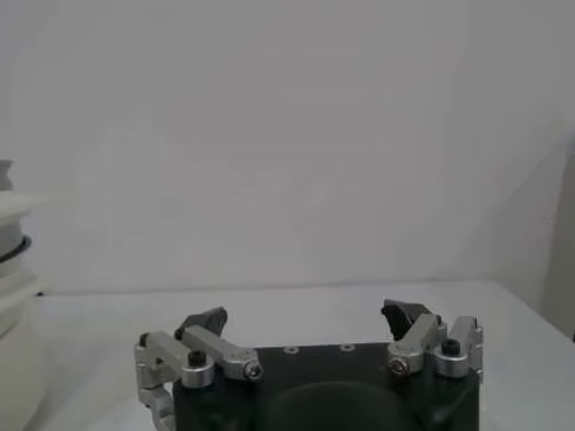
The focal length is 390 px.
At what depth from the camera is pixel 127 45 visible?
0.550 meters

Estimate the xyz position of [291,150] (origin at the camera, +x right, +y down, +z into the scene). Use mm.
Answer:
(5, -95, 567)

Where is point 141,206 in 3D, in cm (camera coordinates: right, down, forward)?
(-23.0, -1.4, 60.5)

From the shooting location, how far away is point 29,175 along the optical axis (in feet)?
1.986

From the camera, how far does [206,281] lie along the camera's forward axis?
24.69 inches

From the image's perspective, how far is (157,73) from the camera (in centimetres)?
55.6

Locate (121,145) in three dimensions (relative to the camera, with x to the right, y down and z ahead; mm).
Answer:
(-252, -105, 584)

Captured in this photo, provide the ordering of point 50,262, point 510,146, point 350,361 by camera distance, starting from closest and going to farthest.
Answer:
1. point 350,361
2. point 510,146
3. point 50,262

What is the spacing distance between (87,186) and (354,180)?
414mm

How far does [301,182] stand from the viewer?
1.894 ft

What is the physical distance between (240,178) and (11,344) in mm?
358

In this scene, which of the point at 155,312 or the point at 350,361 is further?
the point at 155,312

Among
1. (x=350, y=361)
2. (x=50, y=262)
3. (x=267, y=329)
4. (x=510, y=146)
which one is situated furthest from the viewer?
(x=50, y=262)

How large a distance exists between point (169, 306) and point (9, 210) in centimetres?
33.4

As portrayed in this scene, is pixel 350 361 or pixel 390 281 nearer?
pixel 350 361

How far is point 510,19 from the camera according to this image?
508 mm

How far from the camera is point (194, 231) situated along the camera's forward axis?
608mm

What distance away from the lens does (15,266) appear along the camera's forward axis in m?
0.298

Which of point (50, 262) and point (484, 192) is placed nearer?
point (484, 192)

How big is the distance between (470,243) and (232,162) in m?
0.375

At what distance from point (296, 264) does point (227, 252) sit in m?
0.111

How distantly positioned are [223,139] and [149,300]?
269 millimetres

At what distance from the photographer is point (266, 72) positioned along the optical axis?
54.4 cm
